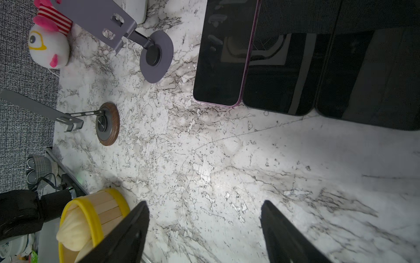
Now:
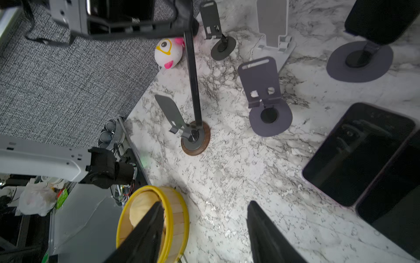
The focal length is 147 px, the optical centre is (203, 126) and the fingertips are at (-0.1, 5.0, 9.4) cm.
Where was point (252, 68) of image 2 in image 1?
out of view
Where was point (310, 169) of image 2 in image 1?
[198, 87]
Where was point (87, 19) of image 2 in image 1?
out of view
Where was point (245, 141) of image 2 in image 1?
[146, 97]
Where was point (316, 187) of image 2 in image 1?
[210, 103]
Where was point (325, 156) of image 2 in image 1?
[205, 64]
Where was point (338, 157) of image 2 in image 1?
[215, 57]
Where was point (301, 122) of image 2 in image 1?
[180, 43]
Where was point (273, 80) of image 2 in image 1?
[114, 7]
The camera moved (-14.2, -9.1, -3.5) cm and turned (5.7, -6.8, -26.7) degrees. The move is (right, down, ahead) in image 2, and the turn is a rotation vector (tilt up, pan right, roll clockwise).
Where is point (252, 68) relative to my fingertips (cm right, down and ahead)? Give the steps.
Match in image 1: out of view, so can't triangulate
Depth ≈ 23.8 cm
Right of the camera ≈ 7.9 cm
Down from the camera ≈ -8.8 cm
From the fingertips = (right, down, depth) − fingertips = (7.9, -8.8, 23.8) − (-0.1, 5.0, 9.4) = (8.0, -13.8, 14.4) cm
Between the fingers? no
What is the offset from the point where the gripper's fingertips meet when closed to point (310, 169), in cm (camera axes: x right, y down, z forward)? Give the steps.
Match in image 1: (198, 87)
Lens distortion: small
Without the rotation = (198, 87) rotated by (-5.7, 6.8, 26.7) degrees = (229, 107)
Shift in x = 229 − 310 = -81 px
Pixels from centre = 229 − 203 = 26 px
Depth = (focal length × move right − pixels from centre × move ahead) / shift = (147 × (-14.2) − 26 × (-3.5)) / (-81) = (-2087.4 − (-91)) / (-81) = -1996.4 / (-81) = 24.6 cm
Right of the camera ≈ 17.8 cm
Down from the camera ≈ 6.9 cm
From the fingertips = (right, down, depth) − fingertips = (17.8, 6.9, 24.6) − (-0.1, 5.0, 9.4) = (17.9, 1.9, 15.2) cm
Between the fingers? no
